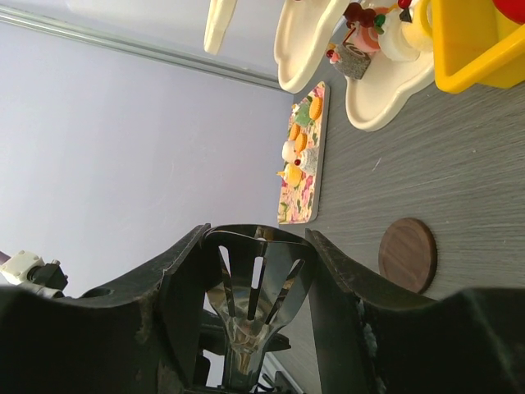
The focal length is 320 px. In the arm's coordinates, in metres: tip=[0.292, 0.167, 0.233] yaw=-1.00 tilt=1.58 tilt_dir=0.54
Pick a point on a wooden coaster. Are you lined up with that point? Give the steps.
Wooden coaster: at (407, 249)
Going straight down, the gripper lands: right of the picture
Error right in the picture ≈ -0.128 m
Error up in the picture ≈ 0.107 m
Picture right, in the arm's axes = (cos(yaw), sin(yaw)) = (cos(-1.00), sin(-1.00)) = (0.540, -0.841)
Picture up, in the arm's axes = (-sin(yaw), cos(yaw)) = (0.841, 0.540)
Move = error right * picture right + error up * picture up = -0.128 * (0.540, -0.841) + 0.107 * (0.841, 0.540) = (0.021, 0.165) m
Target = tip + move = (0.292, 0.167) + (0.021, 0.165) = (0.313, 0.332) m
Distance to move = sqrt(0.021^2 + 0.165^2) = 0.166 m
Lined up (within 0.02 m)? 0.166 >= 0.02, so no
